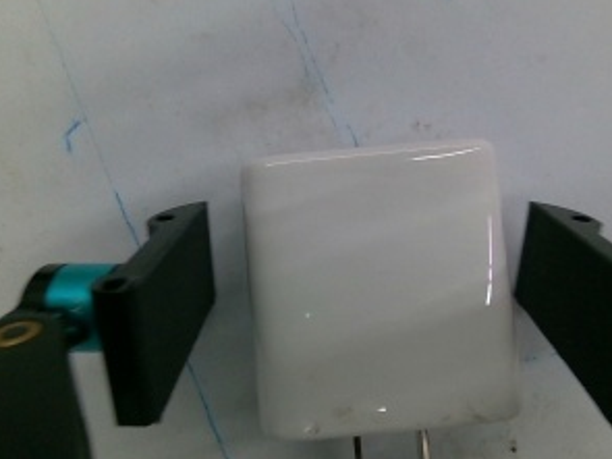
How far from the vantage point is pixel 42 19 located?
10.9cm

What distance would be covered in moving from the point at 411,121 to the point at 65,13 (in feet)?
0.284

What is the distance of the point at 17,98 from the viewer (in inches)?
4.26

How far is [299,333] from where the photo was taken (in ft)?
0.258

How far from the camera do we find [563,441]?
99mm

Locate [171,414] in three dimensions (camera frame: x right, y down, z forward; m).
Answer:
(-0.030, 0.042, 0.103)

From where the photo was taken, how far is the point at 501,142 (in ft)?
0.340

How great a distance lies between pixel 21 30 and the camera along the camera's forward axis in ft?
0.358

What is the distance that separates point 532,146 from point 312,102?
0.173 feet

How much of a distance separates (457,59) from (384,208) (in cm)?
5.0

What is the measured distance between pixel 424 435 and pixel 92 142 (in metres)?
0.101

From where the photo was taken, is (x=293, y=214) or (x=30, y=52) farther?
(x=30, y=52)

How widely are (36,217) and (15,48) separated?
4.1 cm

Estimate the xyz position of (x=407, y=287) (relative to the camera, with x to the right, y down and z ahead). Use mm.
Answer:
(18, 10, 78)

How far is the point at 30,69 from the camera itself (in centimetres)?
10.9

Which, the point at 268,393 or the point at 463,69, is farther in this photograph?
the point at 463,69

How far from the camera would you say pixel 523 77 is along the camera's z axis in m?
0.104

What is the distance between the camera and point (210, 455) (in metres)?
0.102

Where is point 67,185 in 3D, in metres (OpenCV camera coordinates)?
(-0.055, -0.010, 0.107)

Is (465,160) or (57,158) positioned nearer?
(465,160)
